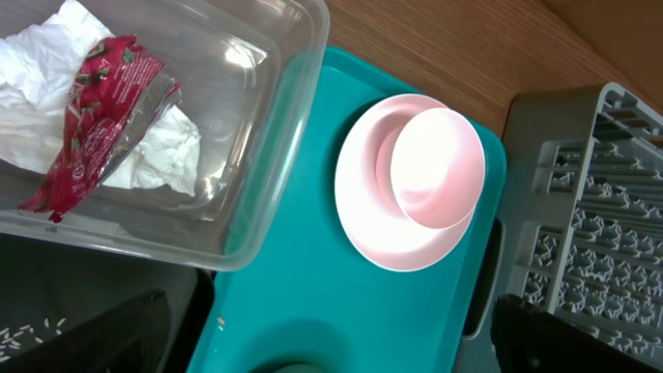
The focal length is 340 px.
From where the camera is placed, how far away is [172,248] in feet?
0.648

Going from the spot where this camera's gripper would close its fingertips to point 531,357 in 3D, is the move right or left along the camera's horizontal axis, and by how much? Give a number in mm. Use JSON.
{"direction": "right", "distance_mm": 48}

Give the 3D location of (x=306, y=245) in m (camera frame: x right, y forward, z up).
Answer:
(-0.027, 0.334, -0.057)

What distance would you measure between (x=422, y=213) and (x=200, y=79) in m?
0.255

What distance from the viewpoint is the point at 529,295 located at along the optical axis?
1.194 ft

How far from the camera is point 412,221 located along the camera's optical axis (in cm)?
34.8

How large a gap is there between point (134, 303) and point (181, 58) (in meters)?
0.248

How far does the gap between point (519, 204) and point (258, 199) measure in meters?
0.325

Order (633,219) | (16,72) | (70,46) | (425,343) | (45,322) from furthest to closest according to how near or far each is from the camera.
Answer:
(633,219), (425,343), (45,322), (70,46), (16,72)

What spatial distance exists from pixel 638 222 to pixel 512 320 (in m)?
0.578

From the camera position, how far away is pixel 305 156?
0.327 metres

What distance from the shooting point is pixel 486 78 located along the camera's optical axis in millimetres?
422

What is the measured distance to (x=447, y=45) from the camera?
39.3 cm

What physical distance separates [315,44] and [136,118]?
12.3cm

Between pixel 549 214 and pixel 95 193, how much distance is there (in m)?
0.436

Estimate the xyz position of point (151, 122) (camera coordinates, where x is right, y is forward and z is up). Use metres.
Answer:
(-0.126, 0.232, 0.045)

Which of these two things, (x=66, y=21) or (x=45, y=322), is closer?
(x=66, y=21)

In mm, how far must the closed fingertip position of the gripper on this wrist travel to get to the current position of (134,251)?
138

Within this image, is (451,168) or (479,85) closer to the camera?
(451,168)

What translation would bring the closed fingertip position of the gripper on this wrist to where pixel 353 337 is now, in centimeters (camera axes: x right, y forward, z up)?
(2.3, 26.8, -12.9)

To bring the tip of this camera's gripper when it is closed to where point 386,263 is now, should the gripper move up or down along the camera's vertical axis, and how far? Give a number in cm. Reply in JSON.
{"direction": "down", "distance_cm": 4.6}

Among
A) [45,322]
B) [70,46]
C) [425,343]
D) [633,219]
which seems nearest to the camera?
[70,46]

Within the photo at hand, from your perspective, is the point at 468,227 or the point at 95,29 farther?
the point at 468,227

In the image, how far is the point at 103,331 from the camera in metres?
0.069

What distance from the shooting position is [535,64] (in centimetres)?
45.6

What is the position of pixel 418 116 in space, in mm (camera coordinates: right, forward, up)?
(83, 327, 69)

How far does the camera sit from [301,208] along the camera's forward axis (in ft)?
1.083
